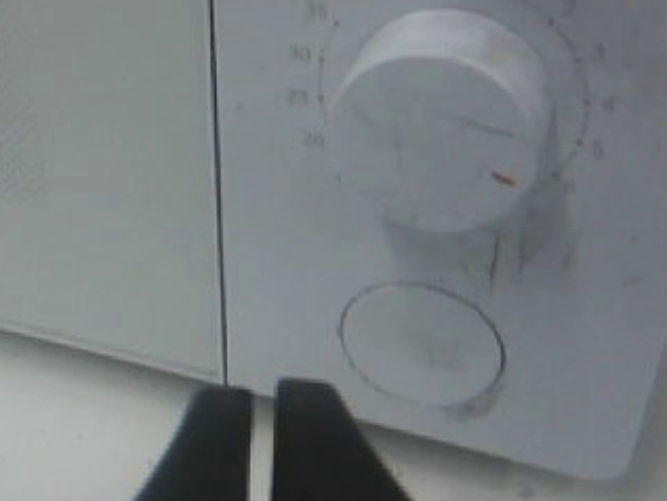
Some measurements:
Question: At what distance from the camera does the round button @ (423, 346) appear, in centimeters?
Answer: Around 23.1 cm

Question: Guess how far the spot at pixel (26, 188) is from the lens. Answer in centimeters.
Answer: Around 23.9 cm

Question: which is nearer, the spot at pixel (590, 462) or the spot at pixel (346, 106)
Answer: The spot at pixel (346, 106)

Question: how far is the round button @ (423, 346) from the spot at pixel (346, 106) in real life
Answer in centimeters.
Answer: Around 7.0 cm

Question: Let me know the depth of the spot at pixel (150, 468). Answer in centimeters.
Answer: Around 25.9 cm

Question: I'm wondering how far the spot at pixel (590, 462) is from the spot at pixel (26, 188). Answer in centimeters.
Answer: Around 14.0 cm

Question: Give the depth of the spot at pixel (152, 127) relative to the camera. Answer in centimeters.
Answer: Around 21.7 cm

